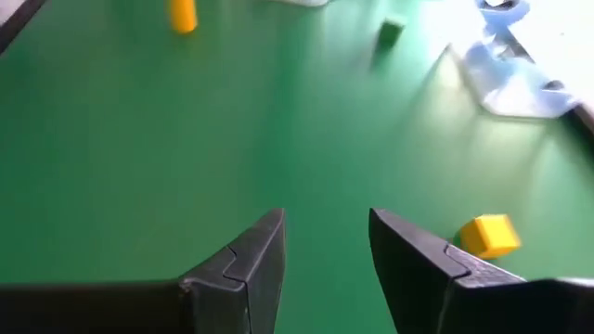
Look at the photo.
Which sideways move, left or right, lines the gripper up with the yellow block @ (184, 19)?
left
In the image, should the yellow block @ (184, 19) move up or down to reach the yellow cube @ (489, 239)?
down
Which way across the photo must the yellow block @ (184, 19) be dragged so that it reaches the yellow cube @ (489, 239)? Answer right or left.
right
To reach where the yellow cube @ (489, 239) sits, must the yellow block @ (184, 19) move closer to the camera or farther from the camera?
closer
